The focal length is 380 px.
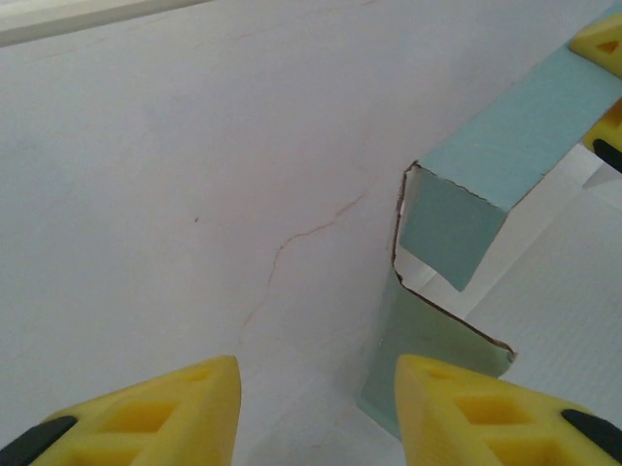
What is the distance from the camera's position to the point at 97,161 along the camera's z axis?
273 millimetres

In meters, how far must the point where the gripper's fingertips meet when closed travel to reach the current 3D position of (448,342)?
0.038

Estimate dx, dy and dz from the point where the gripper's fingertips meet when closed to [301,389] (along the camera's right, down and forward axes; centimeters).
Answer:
(-0.7, 4.6, 10.3)

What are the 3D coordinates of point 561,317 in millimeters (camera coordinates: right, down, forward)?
(145, 50, 219)

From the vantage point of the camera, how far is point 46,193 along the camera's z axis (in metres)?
0.257

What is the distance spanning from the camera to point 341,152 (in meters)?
0.282

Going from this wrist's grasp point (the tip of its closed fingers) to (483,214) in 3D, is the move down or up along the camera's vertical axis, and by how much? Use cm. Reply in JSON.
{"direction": "up", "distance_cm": 3.9}

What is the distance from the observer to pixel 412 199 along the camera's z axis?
0.353ft

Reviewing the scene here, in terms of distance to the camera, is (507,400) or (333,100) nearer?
(507,400)

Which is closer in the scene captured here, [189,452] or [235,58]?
[189,452]

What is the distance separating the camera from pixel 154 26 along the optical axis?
362 mm

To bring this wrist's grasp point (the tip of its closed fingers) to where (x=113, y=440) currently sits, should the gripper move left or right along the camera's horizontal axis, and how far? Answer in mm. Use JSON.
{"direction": "left", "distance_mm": 32}

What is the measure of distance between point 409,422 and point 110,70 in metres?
0.361

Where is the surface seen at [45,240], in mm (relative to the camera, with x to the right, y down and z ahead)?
(-168, 5, 239)

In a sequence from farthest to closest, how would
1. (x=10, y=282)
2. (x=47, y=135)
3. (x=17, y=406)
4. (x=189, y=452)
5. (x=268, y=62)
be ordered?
(x=268, y=62) > (x=47, y=135) > (x=10, y=282) > (x=17, y=406) > (x=189, y=452)

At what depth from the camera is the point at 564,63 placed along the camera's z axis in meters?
0.129

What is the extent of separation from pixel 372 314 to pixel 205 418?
0.161 meters

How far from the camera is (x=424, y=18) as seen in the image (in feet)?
1.240

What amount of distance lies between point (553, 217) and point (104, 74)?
0.370 metres

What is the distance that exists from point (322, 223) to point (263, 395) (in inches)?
4.31

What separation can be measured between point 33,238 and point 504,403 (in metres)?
0.273

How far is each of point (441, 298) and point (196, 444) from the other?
18.7 centimetres

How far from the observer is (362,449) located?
183 millimetres

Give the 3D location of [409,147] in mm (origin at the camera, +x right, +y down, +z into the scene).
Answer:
(74, -64, 287)

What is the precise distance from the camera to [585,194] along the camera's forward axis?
268 millimetres

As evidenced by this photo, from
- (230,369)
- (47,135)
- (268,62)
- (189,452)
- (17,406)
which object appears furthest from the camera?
(268,62)

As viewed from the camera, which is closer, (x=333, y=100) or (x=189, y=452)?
(x=189, y=452)
